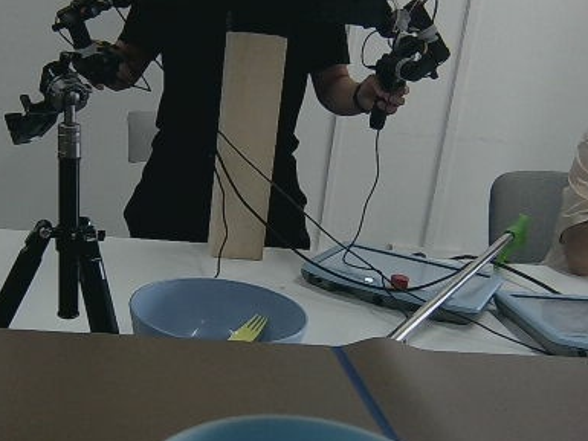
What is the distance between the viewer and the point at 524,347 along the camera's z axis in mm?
1037

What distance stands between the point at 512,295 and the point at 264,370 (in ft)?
2.232

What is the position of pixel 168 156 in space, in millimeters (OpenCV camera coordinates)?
(-290, -149, 1634)

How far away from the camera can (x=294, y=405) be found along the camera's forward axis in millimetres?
570

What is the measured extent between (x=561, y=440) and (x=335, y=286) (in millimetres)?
605

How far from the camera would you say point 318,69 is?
1.743 m

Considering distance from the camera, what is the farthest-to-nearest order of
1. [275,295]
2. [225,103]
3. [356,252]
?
[356,252], [225,103], [275,295]

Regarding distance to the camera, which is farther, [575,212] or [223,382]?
[575,212]

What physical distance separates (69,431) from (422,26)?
1.025 metres

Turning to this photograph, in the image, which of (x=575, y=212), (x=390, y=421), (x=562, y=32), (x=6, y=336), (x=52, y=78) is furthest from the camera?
(x=562, y=32)

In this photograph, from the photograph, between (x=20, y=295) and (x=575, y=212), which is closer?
(x=20, y=295)

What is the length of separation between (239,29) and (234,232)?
342 millimetres

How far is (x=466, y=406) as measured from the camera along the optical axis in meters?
0.612

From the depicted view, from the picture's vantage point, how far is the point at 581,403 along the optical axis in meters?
0.652

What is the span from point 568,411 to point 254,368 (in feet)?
0.900

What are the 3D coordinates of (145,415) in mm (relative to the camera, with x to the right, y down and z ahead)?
(-111, 147, 521)

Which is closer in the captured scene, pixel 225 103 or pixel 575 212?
pixel 225 103

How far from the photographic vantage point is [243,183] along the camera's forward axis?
1.240 m

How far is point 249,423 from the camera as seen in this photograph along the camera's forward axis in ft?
0.640

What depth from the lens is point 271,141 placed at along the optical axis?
49.13 inches

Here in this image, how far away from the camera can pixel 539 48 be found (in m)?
2.708

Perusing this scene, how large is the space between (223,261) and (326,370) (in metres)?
0.624

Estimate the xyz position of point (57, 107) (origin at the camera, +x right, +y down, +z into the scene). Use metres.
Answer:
(-0.230, -0.110, 0.679)
